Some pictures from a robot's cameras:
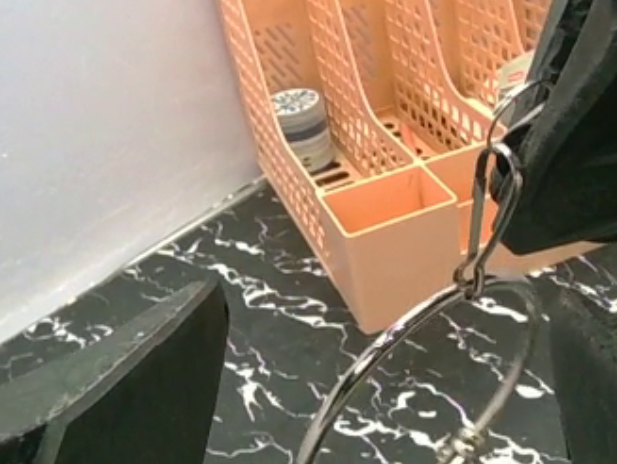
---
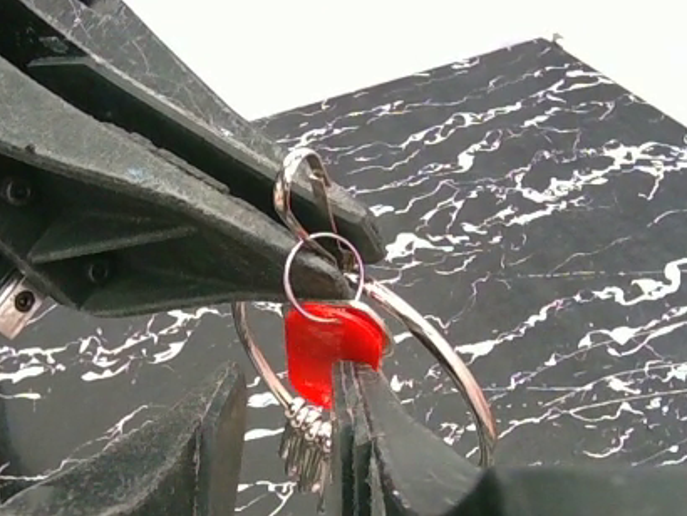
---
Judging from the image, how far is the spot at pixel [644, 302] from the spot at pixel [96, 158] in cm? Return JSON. {"answer_cm": 48.5}
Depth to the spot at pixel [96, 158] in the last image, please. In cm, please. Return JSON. {"answer_cm": 12.8}
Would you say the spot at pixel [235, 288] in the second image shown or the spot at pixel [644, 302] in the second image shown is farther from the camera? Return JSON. {"answer": "spot at pixel [644, 302] in the second image shown"}
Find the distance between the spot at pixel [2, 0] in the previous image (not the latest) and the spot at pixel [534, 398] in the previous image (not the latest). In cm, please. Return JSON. {"answer_cm": 48.4}
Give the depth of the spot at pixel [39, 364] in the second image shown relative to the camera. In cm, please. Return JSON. {"answer_cm": 49.3}
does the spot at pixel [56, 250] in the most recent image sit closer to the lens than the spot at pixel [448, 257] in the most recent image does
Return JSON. {"answer": true}
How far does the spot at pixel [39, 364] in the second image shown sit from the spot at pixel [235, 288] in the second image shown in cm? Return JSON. {"answer_cm": 40.2}
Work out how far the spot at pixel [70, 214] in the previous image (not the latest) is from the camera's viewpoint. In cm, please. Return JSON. {"answer_cm": 66.4}
